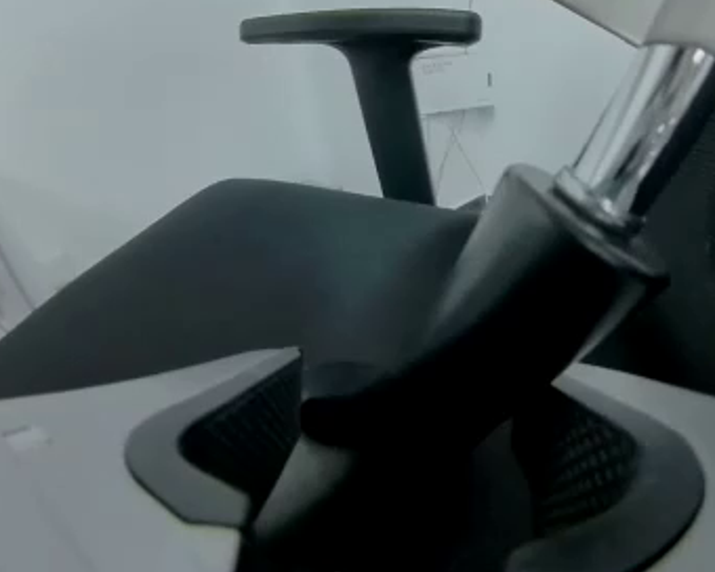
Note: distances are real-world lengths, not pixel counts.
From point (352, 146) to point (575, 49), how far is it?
0.739 meters

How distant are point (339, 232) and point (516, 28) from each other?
3.252 ft

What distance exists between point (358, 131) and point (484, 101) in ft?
1.509

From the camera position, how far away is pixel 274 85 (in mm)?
738

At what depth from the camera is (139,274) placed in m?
0.255

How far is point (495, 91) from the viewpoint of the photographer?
0.867m

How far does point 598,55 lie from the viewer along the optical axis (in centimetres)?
56.2

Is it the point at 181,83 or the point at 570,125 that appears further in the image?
the point at 570,125

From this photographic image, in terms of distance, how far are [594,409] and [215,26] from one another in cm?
95.9

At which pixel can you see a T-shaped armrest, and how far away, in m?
[360,38], 0.221 m

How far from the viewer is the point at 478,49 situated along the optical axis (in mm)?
794

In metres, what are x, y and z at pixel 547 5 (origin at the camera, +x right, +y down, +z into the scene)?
(0.536, -0.787, 0.571)

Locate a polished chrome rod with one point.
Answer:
[652, 125]

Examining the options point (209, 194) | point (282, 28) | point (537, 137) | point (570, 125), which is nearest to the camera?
point (282, 28)

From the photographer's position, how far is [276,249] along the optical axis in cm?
24.0

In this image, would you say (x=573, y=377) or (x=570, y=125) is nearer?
(x=573, y=377)

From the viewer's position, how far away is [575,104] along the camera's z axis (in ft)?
2.314

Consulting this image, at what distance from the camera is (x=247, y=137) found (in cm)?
78.2

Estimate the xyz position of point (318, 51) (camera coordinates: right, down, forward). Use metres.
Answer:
(-0.130, -0.632, 0.722)
